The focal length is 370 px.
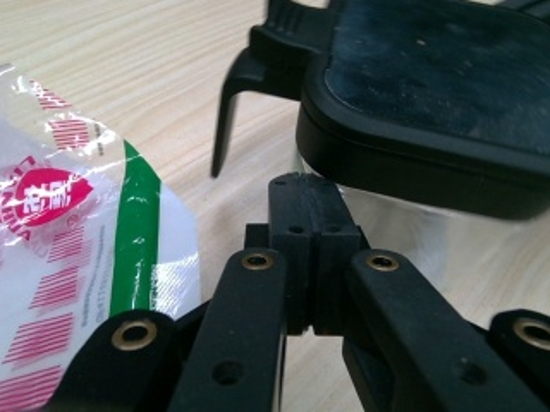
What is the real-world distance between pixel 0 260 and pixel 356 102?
0.110 m

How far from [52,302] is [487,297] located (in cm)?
16.0

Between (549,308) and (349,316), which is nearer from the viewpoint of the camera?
(349,316)

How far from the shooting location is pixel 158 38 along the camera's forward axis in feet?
0.818

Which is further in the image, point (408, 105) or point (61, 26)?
point (61, 26)

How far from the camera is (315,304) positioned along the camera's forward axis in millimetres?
86

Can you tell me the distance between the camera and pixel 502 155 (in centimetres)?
9.0

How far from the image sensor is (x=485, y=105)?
0.323 ft

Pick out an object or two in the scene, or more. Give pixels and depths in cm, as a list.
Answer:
- black-lidded container [459, 95]: 10.1 cm

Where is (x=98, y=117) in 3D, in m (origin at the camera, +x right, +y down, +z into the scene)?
(-0.096, -0.048, 0.202)

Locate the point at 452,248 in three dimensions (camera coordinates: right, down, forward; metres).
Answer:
(0.082, 0.019, 0.171)

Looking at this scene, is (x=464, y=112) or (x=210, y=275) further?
(x=210, y=275)

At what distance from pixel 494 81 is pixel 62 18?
27.3 cm

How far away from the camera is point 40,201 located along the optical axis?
0.380 feet

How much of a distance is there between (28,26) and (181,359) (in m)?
0.275

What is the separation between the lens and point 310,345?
141 millimetres

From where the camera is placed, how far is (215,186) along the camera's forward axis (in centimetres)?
18.1

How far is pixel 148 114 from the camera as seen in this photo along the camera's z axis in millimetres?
206
